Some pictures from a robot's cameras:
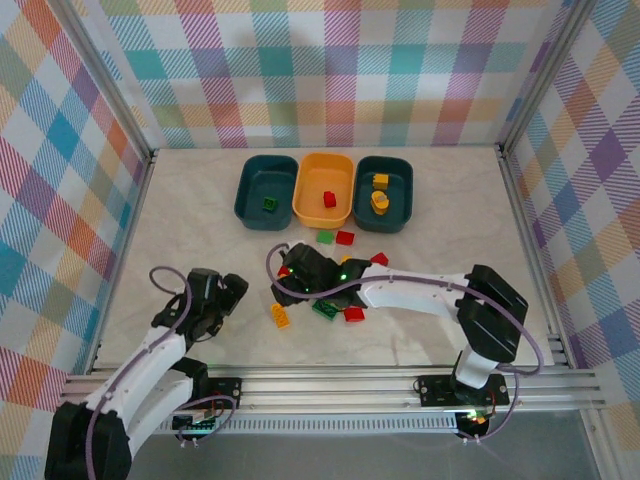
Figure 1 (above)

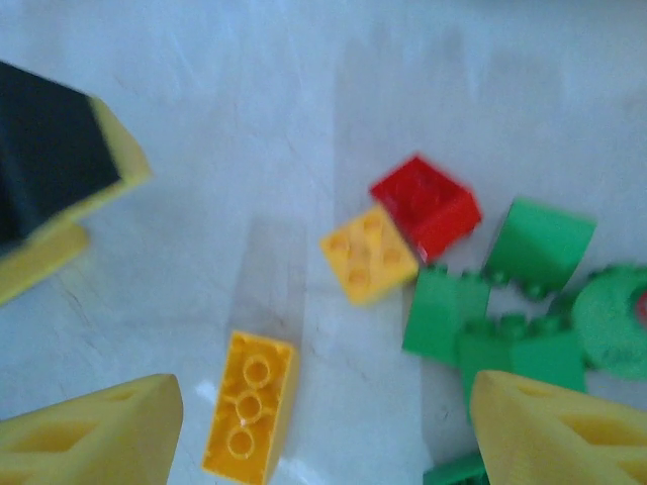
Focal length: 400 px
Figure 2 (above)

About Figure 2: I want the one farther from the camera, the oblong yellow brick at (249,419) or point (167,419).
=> oblong yellow brick at (249,419)
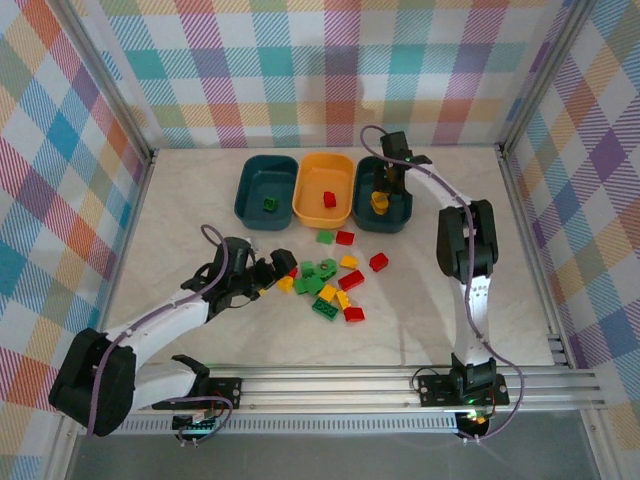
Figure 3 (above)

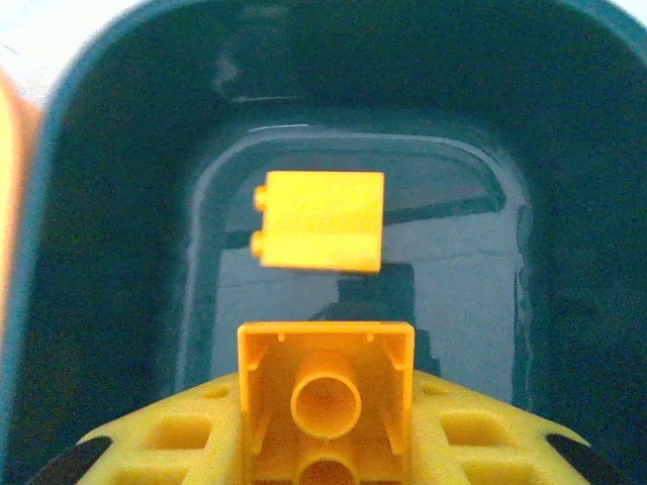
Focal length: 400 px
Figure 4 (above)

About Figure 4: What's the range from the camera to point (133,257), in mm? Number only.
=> 139
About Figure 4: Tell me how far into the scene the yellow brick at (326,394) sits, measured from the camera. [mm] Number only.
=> 80
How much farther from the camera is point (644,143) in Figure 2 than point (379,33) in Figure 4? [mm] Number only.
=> 74
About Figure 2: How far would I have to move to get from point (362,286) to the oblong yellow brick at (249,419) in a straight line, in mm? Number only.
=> 82
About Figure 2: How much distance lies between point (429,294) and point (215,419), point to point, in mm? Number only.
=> 115
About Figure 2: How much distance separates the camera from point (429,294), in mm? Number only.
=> 178
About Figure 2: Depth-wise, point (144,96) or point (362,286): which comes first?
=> point (362,286)
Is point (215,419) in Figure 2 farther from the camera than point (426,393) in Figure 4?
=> yes
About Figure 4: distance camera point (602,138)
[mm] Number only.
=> 105
